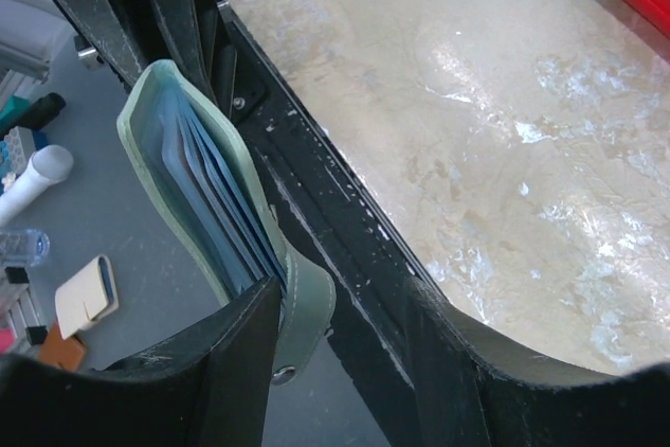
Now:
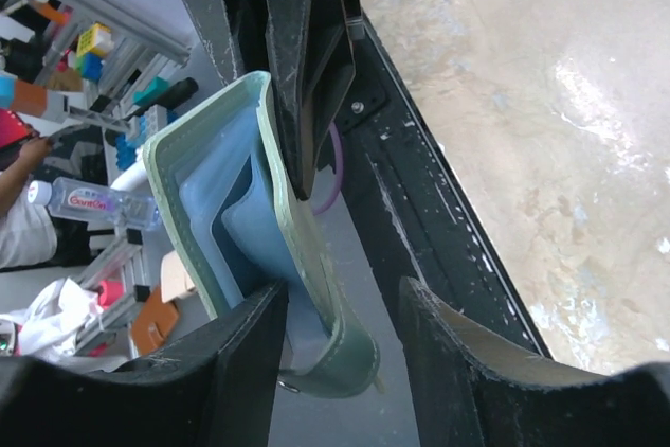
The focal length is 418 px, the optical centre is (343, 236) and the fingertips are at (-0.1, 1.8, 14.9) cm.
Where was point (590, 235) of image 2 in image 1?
[465, 191]
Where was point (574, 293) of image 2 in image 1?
[460, 245]
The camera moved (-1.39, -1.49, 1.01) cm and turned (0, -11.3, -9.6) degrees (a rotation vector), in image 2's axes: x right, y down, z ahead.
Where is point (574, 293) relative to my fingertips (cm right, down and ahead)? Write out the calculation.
Match in image 1: (460, 245)
Lens distortion: small, but the shift is too small to rely on once the turn is undone
Depth by eye ≈ 32.8 cm
Right of the camera ≈ 18.3 cm
Down from the camera ≈ 4.6 cm
Offset = (right, down, depth) − fingertips = (18.3, 4.6, 32.8) − (-0.1, 1.8, 14.9) = (18.4, 2.8, 17.9) cm
Between the fingers? no
